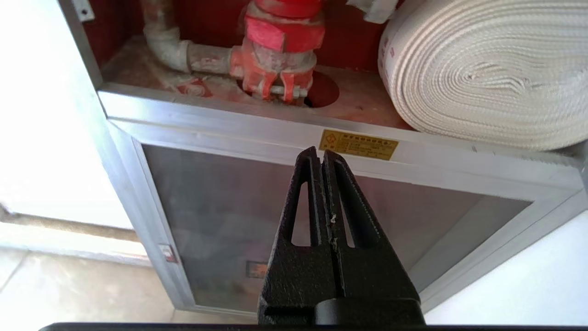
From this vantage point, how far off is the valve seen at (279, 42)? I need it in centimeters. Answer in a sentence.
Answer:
The scene depth at the valve seen at (279, 42) is 32.9 cm.
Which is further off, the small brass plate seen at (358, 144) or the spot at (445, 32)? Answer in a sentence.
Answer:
As for the small brass plate seen at (358, 144) and the spot at (445, 32), the farther away is the small brass plate seen at (358, 144).
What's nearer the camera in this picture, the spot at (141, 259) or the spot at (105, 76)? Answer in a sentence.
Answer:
The nearer to the camera, of the spot at (141, 259) and the spot at (105, 76), is the spot at (105, 76).
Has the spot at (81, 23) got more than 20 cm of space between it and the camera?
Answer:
yes
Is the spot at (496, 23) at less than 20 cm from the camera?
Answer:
no
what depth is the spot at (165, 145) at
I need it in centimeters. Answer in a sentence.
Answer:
From the look of it, the spot at (165, 145) is 40.1 cm from the camera.
